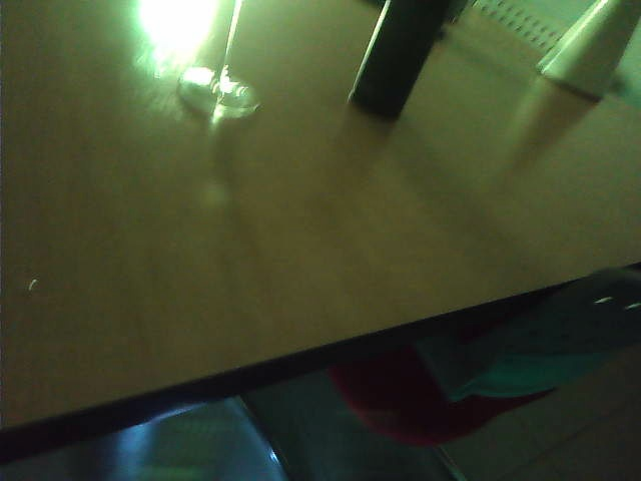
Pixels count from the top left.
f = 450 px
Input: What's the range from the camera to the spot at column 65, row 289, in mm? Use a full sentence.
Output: The spot at column 65, row 289 has a depth from the camera of 235mm.
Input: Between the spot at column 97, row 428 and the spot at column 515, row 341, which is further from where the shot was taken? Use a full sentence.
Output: Between the spot at column 515, row 341 and the spot at column 97, row 428, the greater distance from the camera belongs to the spot at column 515, row 341.
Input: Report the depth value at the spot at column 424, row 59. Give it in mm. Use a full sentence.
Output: From where the picture was taken, the spot at column 424, row 59 is about 490mm away.
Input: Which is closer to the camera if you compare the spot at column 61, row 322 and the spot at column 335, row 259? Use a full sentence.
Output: Between the spot at column 61, row 322 and the spot at column 335, row 259, the one closer to the camera is the spot at column 61, row 322.
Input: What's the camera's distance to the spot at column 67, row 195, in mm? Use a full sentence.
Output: The spot at column 67, row 195 has a depth from the camera of 282mm.
